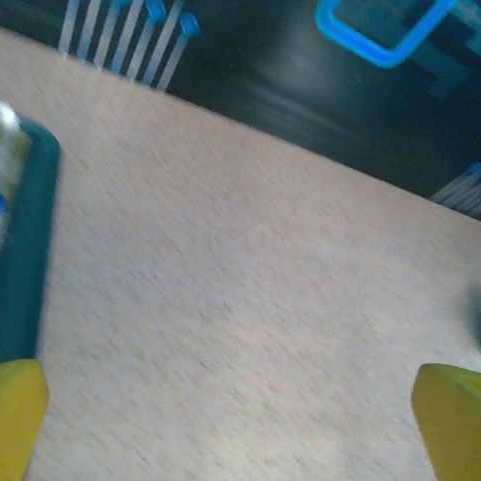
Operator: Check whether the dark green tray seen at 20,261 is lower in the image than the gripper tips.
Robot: No.
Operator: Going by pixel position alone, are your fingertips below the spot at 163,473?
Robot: No.
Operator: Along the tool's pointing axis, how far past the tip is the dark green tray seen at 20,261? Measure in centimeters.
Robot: 15.6 cm.
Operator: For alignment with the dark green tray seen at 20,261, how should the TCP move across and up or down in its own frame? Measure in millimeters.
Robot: Left: 140 mm, then down: 58 mm.
